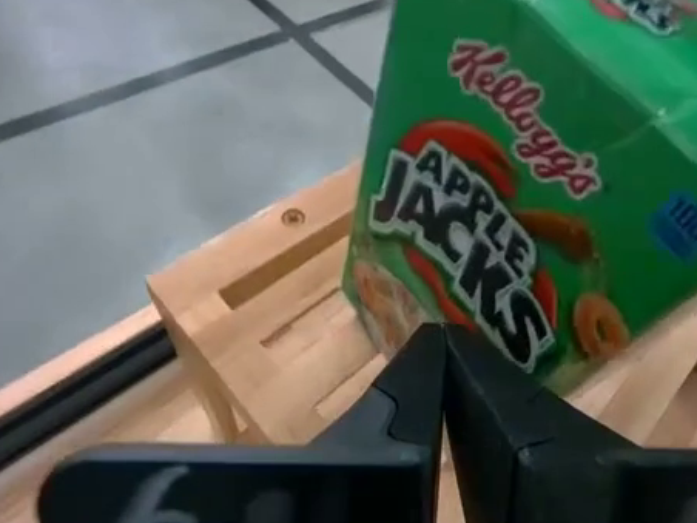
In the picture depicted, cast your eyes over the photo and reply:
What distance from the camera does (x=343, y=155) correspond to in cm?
165.9

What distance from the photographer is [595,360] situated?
0.09m

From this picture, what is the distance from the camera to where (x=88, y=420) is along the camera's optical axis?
12.41 inches

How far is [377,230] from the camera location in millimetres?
137

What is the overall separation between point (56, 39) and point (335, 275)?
2.09m

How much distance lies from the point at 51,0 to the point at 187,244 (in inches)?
49.57

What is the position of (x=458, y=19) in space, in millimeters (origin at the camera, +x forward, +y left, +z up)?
(81, -18, 40)

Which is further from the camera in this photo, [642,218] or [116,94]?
[116,94]

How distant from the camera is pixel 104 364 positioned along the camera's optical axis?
0.32 meters

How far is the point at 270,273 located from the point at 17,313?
132.2cm

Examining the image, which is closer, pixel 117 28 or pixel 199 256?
pixel 199 256

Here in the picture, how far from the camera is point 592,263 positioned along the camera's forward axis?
0.257 feet

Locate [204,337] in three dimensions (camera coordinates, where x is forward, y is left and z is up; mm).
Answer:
(166, 46, -24)

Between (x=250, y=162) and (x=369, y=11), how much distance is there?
1.03 meters

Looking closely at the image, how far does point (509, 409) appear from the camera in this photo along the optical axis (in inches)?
2.56

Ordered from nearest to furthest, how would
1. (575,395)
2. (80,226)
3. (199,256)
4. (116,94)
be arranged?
(575,395)
(199,256)
(80,226)
(116,94)

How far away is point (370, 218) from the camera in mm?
137

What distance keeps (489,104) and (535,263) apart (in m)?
0.03

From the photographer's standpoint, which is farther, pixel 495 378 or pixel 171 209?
pixel 171 209

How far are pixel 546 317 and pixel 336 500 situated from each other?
70mm

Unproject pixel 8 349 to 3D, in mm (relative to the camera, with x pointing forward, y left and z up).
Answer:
(1214, 769, -200)

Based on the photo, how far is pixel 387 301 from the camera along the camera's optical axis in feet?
0.49

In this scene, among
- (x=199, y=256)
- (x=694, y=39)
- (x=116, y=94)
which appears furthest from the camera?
(x=116, y=94)
